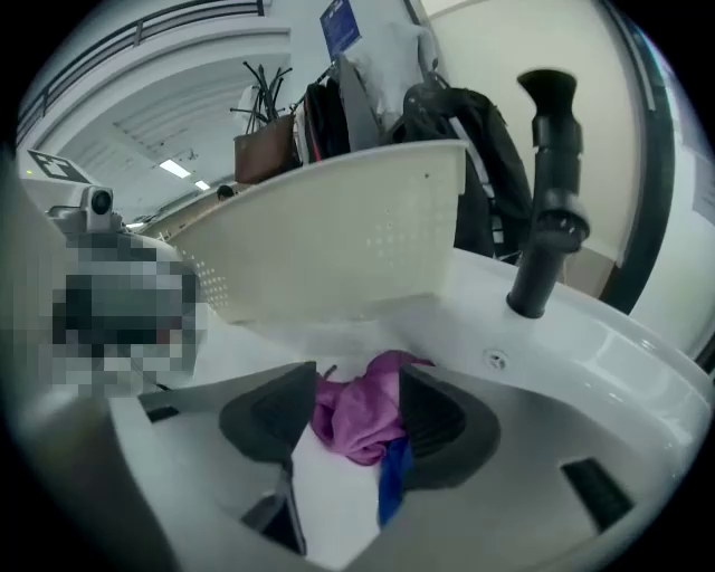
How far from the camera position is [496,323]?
138 millimetres

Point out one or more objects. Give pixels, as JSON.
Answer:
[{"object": "purple towel", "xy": [354, 419]}, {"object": "blue towel", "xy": [391, 476]}]

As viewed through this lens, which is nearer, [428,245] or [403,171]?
[403,171]

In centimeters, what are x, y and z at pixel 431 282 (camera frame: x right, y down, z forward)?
(7.7, -0.1, 16.5)

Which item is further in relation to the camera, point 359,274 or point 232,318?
point 232,318

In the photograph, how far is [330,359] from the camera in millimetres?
264

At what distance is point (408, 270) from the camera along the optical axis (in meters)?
0.16

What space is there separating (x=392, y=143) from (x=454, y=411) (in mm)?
602

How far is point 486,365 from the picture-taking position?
0.14m

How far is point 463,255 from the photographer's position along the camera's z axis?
232 millimetres

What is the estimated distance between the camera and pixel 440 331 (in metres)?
0.19

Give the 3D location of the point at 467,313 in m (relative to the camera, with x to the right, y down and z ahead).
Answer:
(0.119, 0.033, 0.160)

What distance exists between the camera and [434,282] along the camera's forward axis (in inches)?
6.51

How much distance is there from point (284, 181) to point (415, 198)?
98 mm

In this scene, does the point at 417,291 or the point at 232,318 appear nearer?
the point at 417,291

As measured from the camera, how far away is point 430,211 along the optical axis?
0.402 ft

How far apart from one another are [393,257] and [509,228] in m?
0.39

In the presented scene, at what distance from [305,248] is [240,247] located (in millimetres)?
66
